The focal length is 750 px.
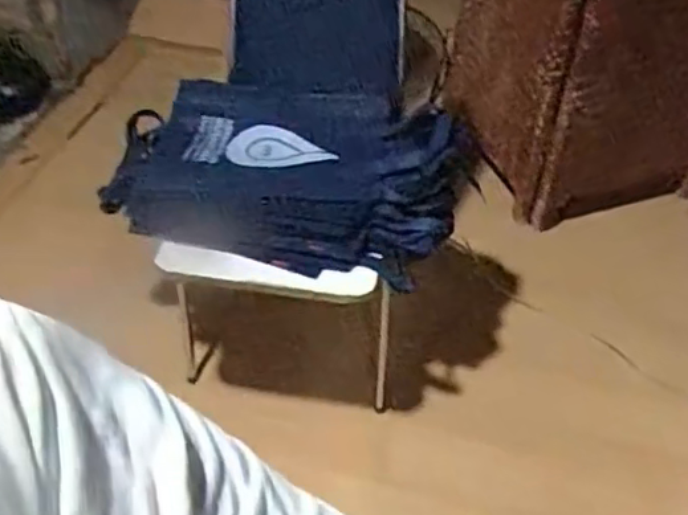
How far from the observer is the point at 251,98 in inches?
56.86

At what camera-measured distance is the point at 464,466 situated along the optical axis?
1.536 metres

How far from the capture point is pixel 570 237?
1.946 metres

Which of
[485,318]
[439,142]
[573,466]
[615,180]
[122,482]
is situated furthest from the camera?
[615,180]

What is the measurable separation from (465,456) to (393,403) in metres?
0.184

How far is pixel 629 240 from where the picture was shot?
191.4cm

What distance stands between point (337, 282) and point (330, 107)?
0.355 meters

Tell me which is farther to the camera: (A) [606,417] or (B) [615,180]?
(B) [615,180]

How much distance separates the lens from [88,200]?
4.517 ft

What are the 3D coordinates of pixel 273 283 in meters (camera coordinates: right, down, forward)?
(-0.119, 0.045, 1.271)

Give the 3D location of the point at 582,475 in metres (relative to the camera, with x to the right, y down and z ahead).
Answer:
(0.482, 0.442, 1.523)

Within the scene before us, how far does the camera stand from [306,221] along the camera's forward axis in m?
1.346

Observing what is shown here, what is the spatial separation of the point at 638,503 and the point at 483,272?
0.614m

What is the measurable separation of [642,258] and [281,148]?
0.999 m

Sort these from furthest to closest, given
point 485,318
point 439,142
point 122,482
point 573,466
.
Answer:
point 485,318 > point 573,466 > point 439,142 > point 122,482

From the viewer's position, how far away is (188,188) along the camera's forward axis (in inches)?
56.29

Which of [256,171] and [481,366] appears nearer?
[256,171]

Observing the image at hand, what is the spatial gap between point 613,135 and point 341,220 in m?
0.916

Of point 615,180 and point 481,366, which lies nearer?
point 481,366

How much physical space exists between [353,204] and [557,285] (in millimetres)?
789

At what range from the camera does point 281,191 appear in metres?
1.382

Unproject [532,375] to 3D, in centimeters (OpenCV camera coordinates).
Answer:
(42.0, 26.4, 168.3)

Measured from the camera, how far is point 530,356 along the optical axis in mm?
1718
